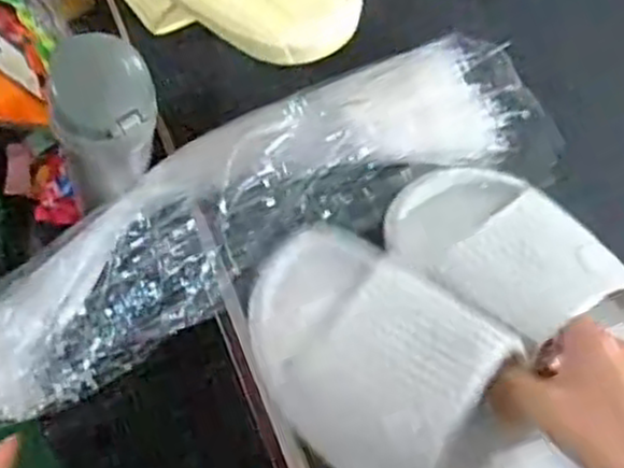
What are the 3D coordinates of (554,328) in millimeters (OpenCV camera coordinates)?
(136, 54, 479)

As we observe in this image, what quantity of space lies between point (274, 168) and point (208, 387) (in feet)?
0.598

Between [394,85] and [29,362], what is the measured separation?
0.307 metres

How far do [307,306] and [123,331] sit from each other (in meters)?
0.144

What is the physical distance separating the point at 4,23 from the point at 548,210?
1.280ft

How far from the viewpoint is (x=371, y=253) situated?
51.9 cm

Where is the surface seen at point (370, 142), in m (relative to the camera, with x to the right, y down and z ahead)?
(0.038, -0.061, 0.552)

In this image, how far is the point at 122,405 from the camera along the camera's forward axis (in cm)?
60.4

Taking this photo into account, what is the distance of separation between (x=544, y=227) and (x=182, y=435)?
0.303 metres

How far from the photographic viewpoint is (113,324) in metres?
0.553

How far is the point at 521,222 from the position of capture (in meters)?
0.538

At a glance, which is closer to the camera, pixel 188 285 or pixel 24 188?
pixel 188 285

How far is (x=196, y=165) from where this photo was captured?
0.559 m

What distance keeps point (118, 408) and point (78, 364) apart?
6.9cm

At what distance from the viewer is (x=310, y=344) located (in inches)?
19.12

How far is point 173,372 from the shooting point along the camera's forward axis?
615mm

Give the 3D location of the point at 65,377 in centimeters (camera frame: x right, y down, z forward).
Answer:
(-17.0, 9.8, 54.9)

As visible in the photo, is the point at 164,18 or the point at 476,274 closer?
the point at 476,274

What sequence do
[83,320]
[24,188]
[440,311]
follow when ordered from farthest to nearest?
[24,188] > [83,320] > [440,311]

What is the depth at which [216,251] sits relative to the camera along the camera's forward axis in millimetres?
562

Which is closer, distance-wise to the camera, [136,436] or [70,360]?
[70,360]

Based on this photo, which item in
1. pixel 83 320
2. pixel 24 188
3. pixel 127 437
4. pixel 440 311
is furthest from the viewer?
pixel 24 188

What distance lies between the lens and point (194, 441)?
0.620 meters
